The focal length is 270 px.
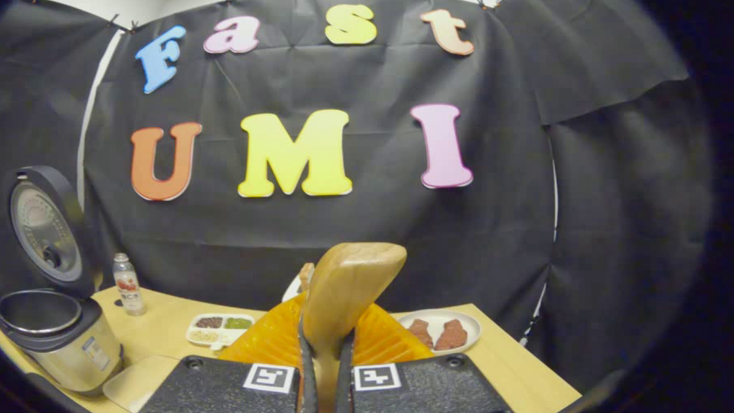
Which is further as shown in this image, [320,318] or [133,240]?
[133,240]

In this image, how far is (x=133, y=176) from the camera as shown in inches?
24.95

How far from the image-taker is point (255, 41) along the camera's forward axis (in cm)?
74.1

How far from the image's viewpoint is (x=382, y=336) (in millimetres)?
98

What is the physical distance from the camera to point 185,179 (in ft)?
2.31

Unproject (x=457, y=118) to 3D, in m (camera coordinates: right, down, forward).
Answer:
(0.313, -0.321, 0.792)

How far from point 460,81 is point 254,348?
3.272 ft

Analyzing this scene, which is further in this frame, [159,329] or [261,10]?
[261,10]

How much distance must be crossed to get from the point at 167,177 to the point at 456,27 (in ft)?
4.43

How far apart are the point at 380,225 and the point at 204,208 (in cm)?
55.7

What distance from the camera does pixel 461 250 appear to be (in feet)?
2.60

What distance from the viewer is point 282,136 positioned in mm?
765

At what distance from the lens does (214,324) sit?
19.26 inches

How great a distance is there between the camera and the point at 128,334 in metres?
0.34

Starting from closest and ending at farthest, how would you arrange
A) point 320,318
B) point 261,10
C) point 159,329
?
point 320,318
point 159,329
point 261,10

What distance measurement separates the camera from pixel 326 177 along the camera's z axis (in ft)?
2.52

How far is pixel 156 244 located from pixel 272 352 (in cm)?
89.3

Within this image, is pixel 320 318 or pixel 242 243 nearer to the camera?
pixel 320 318

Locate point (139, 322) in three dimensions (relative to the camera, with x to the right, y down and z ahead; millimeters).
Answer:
(-541, 351, 404)

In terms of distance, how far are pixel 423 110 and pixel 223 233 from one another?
78.5 centimetres

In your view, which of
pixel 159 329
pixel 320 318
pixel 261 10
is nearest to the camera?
pixel 320 318

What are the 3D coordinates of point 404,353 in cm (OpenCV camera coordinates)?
(1.7, 6.4, 8.6)

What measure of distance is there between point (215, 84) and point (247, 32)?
0.972 feet
